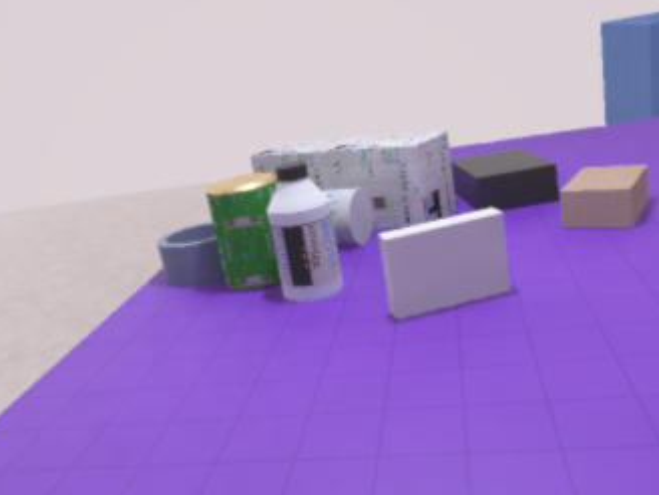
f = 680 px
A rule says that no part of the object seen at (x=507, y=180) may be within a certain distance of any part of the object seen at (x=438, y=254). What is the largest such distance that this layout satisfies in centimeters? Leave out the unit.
23.3
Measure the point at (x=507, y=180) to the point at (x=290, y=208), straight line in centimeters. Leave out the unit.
31.7
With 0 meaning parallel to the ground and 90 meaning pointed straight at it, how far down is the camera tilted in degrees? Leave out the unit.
17
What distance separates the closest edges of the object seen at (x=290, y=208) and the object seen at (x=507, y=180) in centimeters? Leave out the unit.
23.2
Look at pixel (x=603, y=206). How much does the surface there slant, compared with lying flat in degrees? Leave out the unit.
90
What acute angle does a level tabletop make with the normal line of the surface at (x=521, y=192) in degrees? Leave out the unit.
0
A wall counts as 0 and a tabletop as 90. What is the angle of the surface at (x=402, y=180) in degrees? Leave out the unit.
0
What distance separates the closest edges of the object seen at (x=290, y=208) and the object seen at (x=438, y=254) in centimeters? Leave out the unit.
8.1
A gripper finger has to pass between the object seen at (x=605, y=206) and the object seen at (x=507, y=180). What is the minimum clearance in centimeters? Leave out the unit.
3.1
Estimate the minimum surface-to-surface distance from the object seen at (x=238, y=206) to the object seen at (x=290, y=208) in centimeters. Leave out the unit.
1.5
